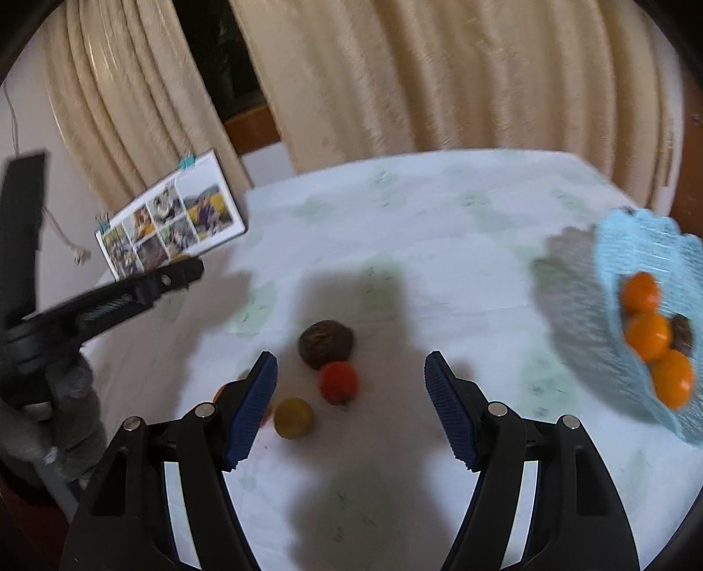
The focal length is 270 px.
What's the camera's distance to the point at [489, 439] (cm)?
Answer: 6.3 centimetres
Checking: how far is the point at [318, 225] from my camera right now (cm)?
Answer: 33.8 centimetres
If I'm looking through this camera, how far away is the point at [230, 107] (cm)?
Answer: 66.1 centimetres
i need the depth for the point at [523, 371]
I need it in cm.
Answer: 14.3 centimetres
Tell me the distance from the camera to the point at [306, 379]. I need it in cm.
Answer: 18.8 centimetres
